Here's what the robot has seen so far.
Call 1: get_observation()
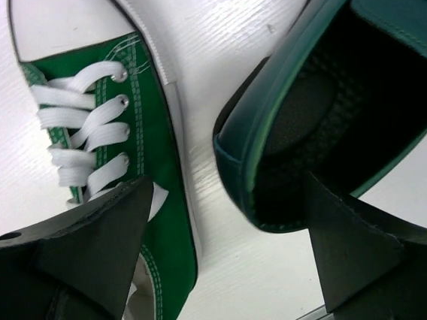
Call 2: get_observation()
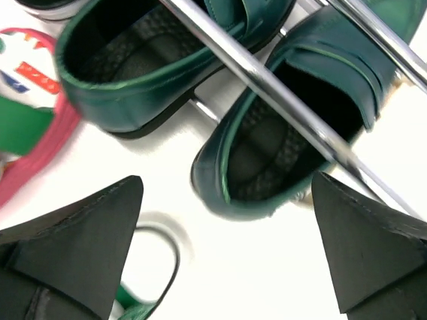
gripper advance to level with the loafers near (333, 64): 89 millimetres.
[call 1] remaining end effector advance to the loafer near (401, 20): 43 millimetres.
